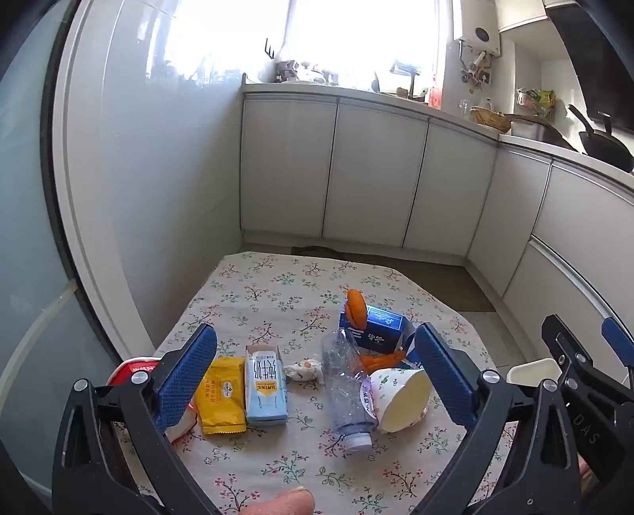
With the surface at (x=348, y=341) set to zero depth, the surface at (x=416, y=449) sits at -13.2 centimeters.
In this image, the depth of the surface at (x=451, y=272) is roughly 114.8 centimeters.
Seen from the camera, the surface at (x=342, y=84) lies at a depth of 126.8 centimeters.
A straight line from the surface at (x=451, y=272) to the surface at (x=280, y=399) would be 116.1 centimeters long.
